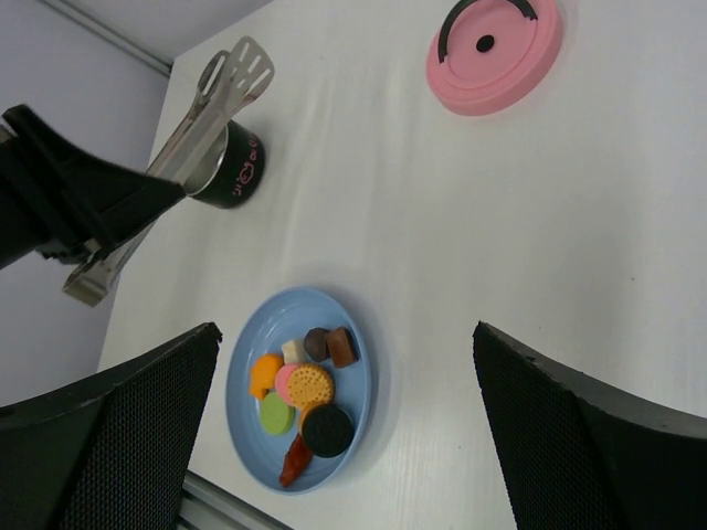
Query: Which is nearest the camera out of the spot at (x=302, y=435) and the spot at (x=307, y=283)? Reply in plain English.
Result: The spot at (x=302, y=435) sits closer.
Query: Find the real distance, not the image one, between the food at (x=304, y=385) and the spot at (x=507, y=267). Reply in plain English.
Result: I get 21.8 cm.
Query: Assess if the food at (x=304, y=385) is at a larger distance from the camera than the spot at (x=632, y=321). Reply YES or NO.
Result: YES
